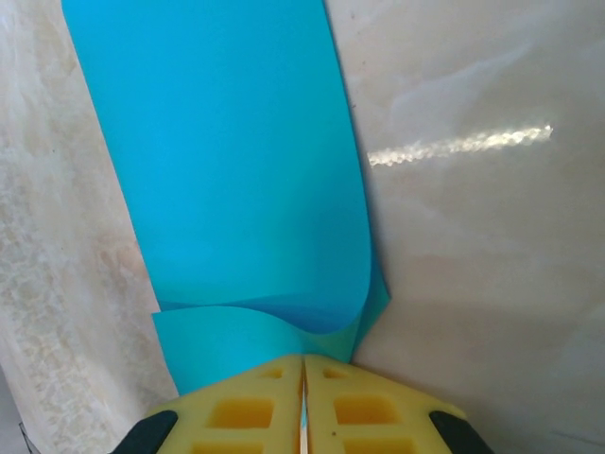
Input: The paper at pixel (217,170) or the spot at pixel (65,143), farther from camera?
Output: Looks like the spot at pixel (65,143).
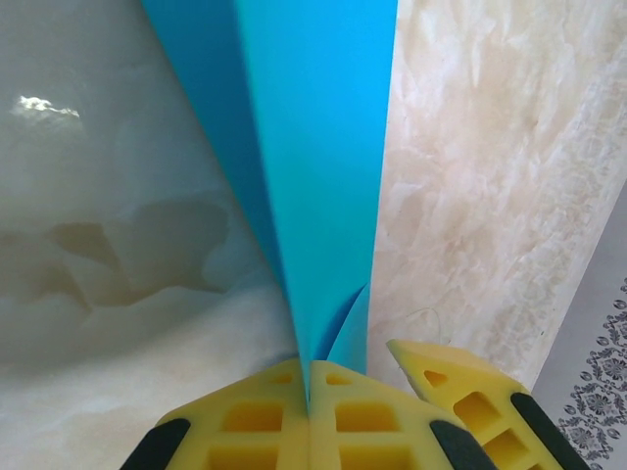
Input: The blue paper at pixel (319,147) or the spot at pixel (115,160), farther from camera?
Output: Looks like the blue paper at pixel (319,147).
